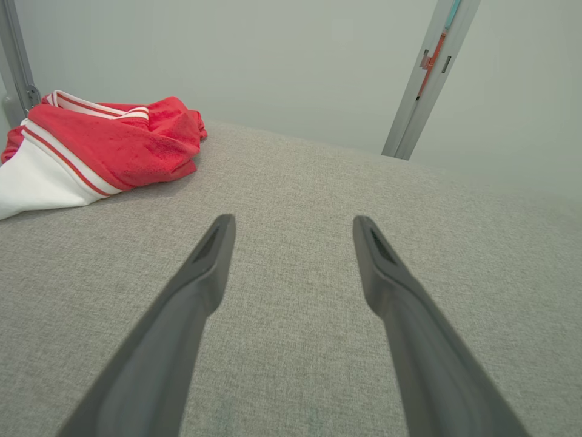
1. What's the depth of the point at column 237, row 193 in this frame, in m?
~0.295 meters
2. How far are the point at column 448, row 62 and the point at column 237, row 193 from each other, in m?
~0.604 meters
3. Looking at this photo, what's the depth of the point at column 111, row 76, in m?
~0.734 meters
